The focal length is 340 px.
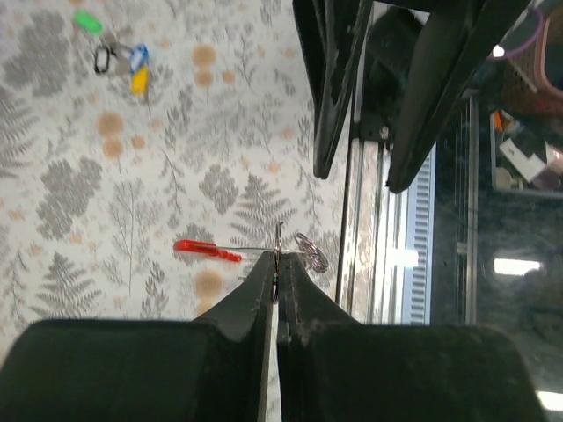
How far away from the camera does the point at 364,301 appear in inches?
18.95

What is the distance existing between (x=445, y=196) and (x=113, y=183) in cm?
49.7

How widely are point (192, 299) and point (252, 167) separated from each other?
0.209 meters

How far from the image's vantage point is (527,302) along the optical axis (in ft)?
1.587

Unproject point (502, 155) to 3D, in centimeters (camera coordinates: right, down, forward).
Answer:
(34.1, -9.4, 52.6)

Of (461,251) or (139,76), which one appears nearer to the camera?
(461,251)

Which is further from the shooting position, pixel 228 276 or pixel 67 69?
pixel 67 69

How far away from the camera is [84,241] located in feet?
1.600

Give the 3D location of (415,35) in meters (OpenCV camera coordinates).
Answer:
(0.155, -0.211, 0.396)

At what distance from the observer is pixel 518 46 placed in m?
0.566

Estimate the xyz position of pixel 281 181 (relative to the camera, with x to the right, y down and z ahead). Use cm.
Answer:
(-0.4, -5.1, 51.0)

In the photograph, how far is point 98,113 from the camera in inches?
20.60

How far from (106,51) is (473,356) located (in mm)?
654

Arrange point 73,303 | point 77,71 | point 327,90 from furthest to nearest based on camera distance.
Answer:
point 77,71 > point 73,303 > point 327,90

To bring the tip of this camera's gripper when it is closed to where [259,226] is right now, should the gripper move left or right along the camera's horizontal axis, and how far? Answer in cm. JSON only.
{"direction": "left", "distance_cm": 3.2}

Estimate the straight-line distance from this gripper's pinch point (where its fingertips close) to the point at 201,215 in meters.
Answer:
0.368

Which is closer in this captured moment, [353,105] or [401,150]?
[401,150]

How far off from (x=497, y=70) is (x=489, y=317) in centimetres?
39.6

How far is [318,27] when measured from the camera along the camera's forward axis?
0.130m

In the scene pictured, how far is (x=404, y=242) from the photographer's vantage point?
0.498m

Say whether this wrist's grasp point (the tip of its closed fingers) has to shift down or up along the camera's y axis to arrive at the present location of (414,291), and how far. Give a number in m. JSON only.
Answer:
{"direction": "down", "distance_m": 0.089}

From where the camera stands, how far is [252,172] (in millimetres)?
512

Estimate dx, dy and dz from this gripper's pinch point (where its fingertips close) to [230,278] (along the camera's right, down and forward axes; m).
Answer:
(-0.072, 0.070, 0.334)

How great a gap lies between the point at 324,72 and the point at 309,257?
0.380m

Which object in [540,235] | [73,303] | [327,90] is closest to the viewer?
[327,90]

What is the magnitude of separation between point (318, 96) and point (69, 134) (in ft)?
1.715

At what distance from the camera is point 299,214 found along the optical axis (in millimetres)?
502
